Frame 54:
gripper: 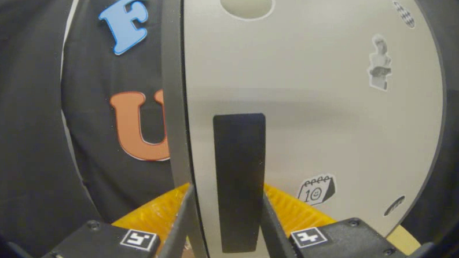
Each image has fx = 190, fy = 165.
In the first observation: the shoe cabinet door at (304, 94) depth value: 5.7 inches.
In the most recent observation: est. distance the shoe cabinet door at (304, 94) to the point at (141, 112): 23.7 inches.
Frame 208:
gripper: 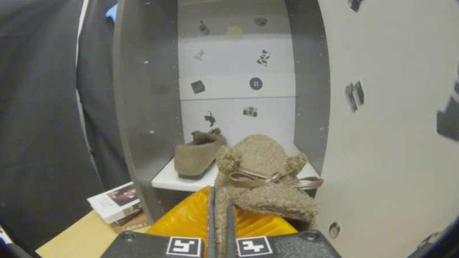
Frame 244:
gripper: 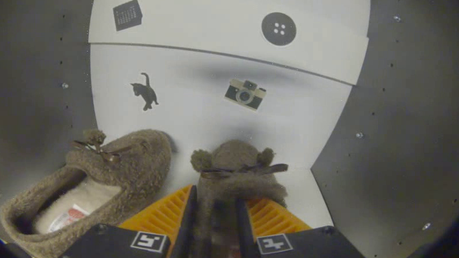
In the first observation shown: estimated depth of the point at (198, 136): 5.8 inches.
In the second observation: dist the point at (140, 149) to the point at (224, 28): 17.2 inches.
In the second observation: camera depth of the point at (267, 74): 19.5 inches.
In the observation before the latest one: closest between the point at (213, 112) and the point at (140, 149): The point at (140, 149).
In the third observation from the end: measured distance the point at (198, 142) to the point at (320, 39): 5.9 inches.
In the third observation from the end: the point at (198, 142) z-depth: 5.8 inches.
